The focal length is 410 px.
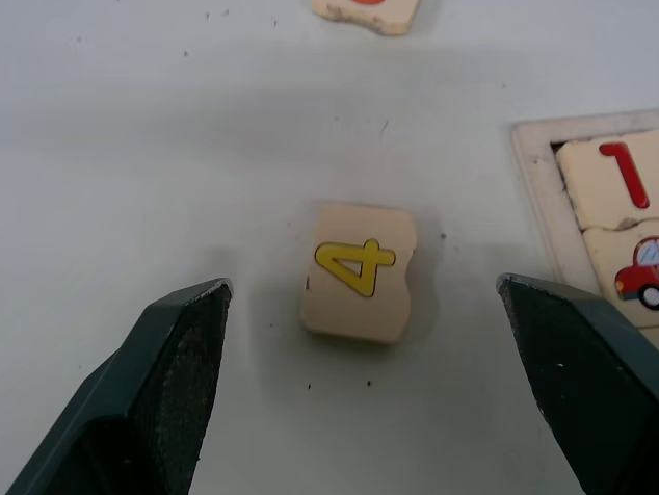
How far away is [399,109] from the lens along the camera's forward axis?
0.130m

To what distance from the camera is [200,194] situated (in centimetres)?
12.2

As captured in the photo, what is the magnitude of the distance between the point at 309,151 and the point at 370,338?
5.9 centimetres

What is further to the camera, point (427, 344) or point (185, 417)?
point (427, 344)

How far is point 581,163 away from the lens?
0.116 metres

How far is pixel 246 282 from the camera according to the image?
0.112 m

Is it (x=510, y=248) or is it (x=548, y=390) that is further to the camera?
(x=510, y=248)

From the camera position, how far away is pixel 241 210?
0.393ft

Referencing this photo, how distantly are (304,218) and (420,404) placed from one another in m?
0.058

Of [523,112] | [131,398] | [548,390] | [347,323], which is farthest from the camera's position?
[523,112]

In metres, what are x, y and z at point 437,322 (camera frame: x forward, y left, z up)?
(0.107, -0.028, -0.020)

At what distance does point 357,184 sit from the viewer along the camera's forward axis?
121 millimetres

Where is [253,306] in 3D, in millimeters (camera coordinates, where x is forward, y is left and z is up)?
(110, 21, -16)

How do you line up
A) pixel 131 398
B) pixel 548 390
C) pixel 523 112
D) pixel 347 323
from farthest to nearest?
1. pixel 523 112
2. pixel 347 323
3. pixel 548 390
4. pixel 131 398

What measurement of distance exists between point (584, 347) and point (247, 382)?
0.074 m

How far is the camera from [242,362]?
0.105m

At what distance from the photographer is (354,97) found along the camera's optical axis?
5.19 inches

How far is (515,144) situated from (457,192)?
2.5 cm

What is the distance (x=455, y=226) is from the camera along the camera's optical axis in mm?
116

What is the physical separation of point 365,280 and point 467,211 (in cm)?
3.7

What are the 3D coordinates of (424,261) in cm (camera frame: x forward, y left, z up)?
(11.3, -2.6, -0.4)

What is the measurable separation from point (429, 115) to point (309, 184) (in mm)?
45

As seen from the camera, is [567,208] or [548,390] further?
[567,208]
